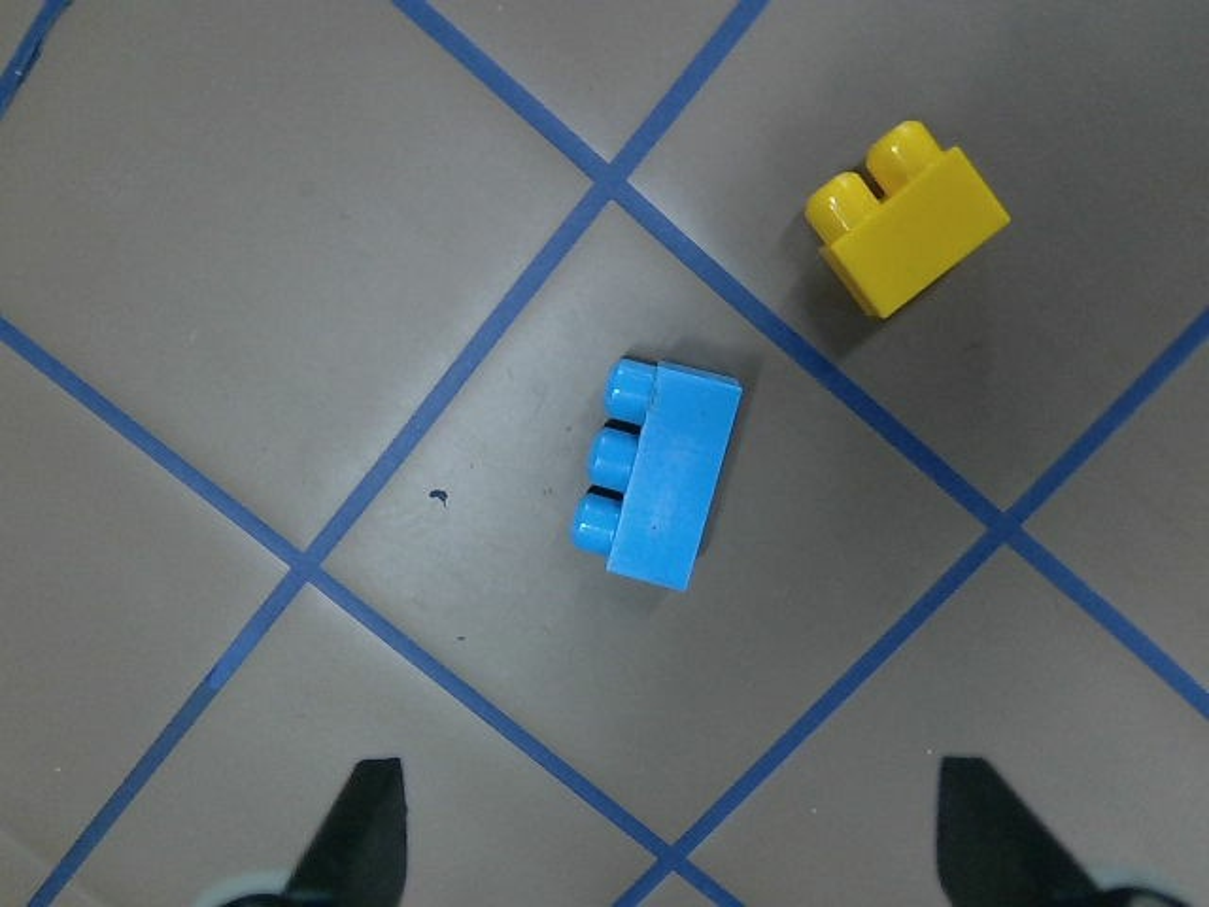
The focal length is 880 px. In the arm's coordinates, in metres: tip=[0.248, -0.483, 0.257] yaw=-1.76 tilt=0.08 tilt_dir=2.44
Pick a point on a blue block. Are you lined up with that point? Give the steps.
Blue block: pixel (662, 463)
Where the gripper would land: (662, 492)
Error right in the image ~ 0.000 m
Error up in the image ~ 0.012 m
Image right, in the arm's axes = (cos(yaw), sin(yaw)) = (cos(-1.76), sin(-1.76)) = (-0.188, -0.982)
Image up, in the arm's axes = (-sin(yaw), cos(yaw)) = (0.982, -0.188)
Move = error right * image right + error up * image up = 0.000 * (-0.188, -0.982) + 0.012 * (0.982, -0.188) = (0.012, -0.002) m
Goal = tip + move = (0.248, -0.483) + (0.012, -0.002) = (0.260, -0.485) m
Length of the move = sqrt(0.012**2 + (-0.002)**2) = 0.012 m
Lined up (within 0.02 m)? 0.012 < 0.02, so yes
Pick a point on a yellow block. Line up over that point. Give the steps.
Yellow block: pixel (888, 246)
Where the gripper would land: (662, 492)
Error right in the image ~ 0.093 m
Error up in the image ~ 0.102 m
Image right, in the arm's axes = (cos(yaw), sin(yaw)) = (cos(-1.76), sin(-1.76)) = (-0.188, -0.982)
Image up, in the arm's axes = (-sin(yaw), cos(yaw)) = (0.982, -0.188)
Move = error right * image right + error up * image up = 0.093 * (-0.188, -0.982) + 0.102 * (0.982, -0.188) = (0.083, -0.111) m
Goal = tip + move = (0.248, -0.483) + (0.083, -0.111) = (0.331, -0.594) m
Length of the move = sqrt(0.083**2 + (-0.111)**2) = 0.139 m
Lined up before the move (within 0.02 m)? 0.139 >= 0.02, so no
